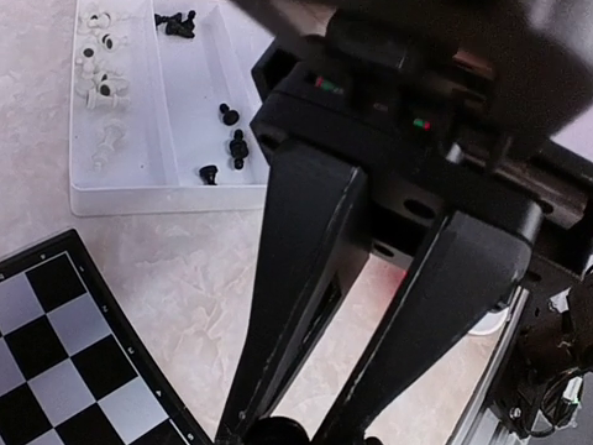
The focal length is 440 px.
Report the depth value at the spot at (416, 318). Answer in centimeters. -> around 8.6 cm
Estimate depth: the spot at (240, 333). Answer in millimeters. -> around 308 mm
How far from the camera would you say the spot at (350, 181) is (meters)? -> around 0.092 m
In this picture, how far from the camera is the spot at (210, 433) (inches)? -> around 10.2 in
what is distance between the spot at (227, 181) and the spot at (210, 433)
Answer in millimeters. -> around 205 mm
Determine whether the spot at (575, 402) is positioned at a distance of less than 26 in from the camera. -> yes
